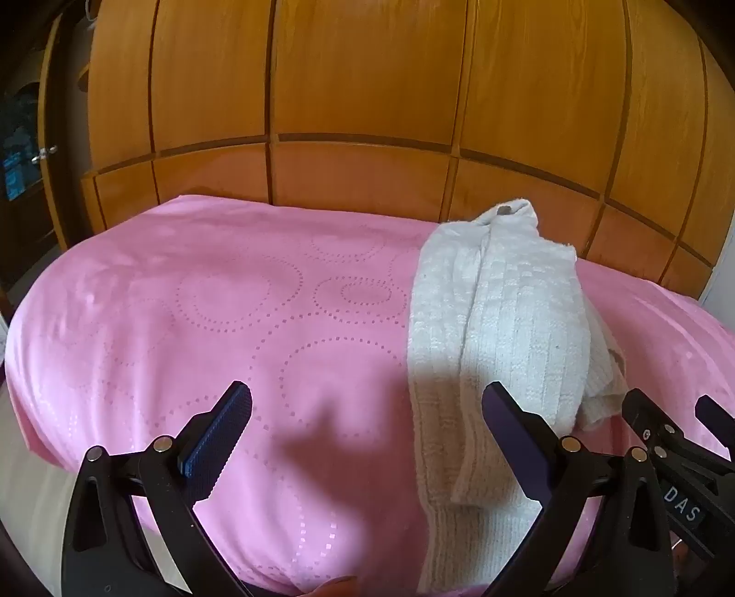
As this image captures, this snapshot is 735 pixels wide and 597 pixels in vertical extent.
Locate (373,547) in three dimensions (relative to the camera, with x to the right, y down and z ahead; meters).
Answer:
(0.004, 0.145, 0.125)

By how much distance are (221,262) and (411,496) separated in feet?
1.108

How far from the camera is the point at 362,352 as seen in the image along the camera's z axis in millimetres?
246

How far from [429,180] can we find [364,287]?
11.17 inches

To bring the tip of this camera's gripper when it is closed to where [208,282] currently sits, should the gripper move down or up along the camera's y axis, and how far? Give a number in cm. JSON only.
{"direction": "up", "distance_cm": 6.4}

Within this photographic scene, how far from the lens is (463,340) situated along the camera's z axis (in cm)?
25.9

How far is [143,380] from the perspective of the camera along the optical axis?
7.39 inches

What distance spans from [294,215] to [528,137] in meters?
0.454

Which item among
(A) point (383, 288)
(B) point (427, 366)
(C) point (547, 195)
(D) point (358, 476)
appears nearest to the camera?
(D) point (358, 476)

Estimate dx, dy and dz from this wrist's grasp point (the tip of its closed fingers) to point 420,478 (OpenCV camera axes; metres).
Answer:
(0.035, 0.079, 0.031)

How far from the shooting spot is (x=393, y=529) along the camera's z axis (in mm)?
135

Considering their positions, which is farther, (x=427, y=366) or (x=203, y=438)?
(x=427, y=366)

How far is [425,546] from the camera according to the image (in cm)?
12.6

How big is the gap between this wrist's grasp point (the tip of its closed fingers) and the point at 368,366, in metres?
0.106

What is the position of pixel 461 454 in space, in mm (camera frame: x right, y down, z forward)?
(66, 104, 172)

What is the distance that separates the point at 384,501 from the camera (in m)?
0.150

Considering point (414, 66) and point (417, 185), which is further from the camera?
point (417, 185)

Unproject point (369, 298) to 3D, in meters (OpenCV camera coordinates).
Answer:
(0.002, -0.010, 0.304)

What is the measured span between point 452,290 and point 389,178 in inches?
10.67

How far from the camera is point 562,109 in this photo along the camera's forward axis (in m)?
0.327

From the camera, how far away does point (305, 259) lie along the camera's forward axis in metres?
0.341

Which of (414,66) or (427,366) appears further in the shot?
(414,66)

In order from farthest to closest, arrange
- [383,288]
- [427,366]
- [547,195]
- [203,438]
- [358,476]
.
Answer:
[547,195] > [383,288] > [427,366] > [358,476] > [203,438]

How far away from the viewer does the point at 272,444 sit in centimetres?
17.2

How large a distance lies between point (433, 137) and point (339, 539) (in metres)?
0.542

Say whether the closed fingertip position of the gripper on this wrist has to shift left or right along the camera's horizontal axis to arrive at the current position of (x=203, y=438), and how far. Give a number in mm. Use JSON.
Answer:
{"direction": "left", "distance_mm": 50}

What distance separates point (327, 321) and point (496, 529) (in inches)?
8.99
